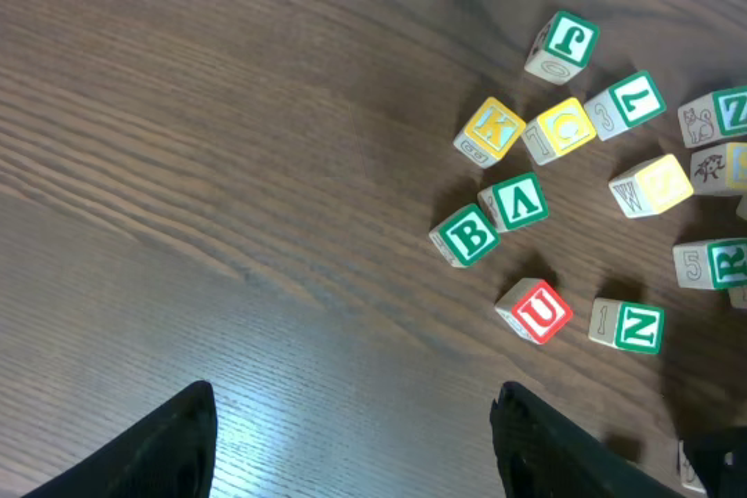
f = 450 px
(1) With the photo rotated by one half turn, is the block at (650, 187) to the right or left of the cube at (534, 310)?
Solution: left
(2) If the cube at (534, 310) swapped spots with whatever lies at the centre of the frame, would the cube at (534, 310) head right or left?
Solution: left
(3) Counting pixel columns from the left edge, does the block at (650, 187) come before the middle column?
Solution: no
